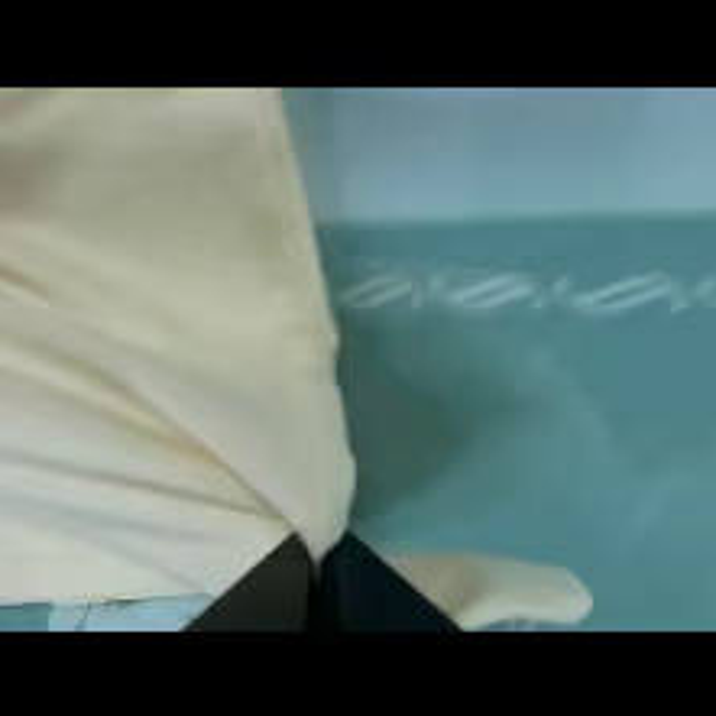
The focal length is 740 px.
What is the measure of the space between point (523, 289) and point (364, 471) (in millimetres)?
84

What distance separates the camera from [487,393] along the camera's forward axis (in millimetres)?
229

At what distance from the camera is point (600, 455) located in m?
0.22

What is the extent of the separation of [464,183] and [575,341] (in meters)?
0.05

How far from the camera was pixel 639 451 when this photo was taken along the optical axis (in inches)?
8.62

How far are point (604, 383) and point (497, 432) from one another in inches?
1.40

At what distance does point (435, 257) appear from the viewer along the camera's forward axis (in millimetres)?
220

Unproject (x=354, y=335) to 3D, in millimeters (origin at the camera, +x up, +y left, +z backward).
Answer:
(7, 1, -238)

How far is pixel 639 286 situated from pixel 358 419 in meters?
0.10

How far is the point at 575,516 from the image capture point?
0.768ft

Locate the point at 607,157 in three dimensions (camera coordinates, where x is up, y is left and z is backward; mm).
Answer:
(50, -62, -193)

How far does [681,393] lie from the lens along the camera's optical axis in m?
0.21

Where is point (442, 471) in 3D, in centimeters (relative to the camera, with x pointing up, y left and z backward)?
(-3.7, -2.8, -24.5)

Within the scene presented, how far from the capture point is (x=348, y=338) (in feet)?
0.78

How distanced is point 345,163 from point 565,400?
9.4 centimetres

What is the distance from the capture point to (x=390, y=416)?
24.4 cm

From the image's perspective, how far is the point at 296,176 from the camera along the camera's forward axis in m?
0.22

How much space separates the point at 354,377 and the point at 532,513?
72mm
